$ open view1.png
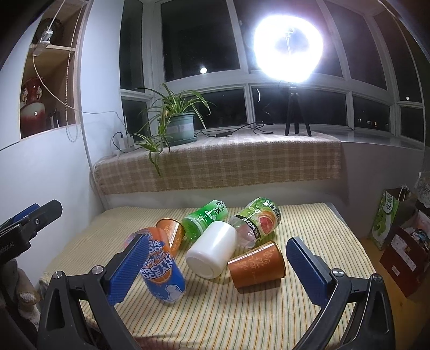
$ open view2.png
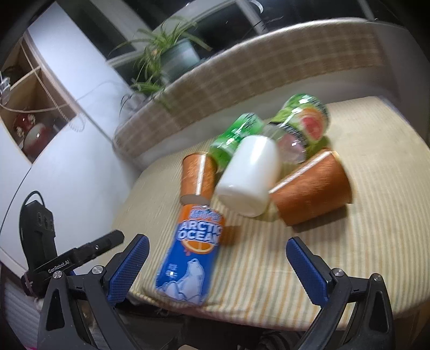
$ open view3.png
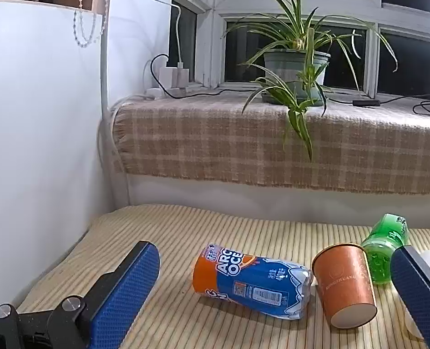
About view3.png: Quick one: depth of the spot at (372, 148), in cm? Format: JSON {"answer_cm": 42.0}
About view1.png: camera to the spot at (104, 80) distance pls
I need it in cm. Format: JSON {"answer_cm": 57.2}
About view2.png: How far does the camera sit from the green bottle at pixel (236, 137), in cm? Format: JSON {"answer_cm": 29.9}
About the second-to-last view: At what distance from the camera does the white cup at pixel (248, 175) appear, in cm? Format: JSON {"answer_cm": 20.5}
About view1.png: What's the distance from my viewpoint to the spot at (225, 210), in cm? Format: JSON {"answer_cm": 44.3}
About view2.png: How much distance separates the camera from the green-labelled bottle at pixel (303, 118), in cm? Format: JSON {"answer_cm": 20.2}
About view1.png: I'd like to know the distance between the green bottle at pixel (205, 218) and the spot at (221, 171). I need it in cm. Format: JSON {"answer_cm": 17.0}
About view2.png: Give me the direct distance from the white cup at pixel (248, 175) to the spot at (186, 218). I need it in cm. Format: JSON {"answer_cm": 10.1}
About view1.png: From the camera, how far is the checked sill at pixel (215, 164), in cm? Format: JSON {"answer_cm": 49.4}
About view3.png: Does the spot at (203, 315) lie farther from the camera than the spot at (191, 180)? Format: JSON {"answer": false}
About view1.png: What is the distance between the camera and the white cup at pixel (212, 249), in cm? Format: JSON {"answer_cm": 27.1}
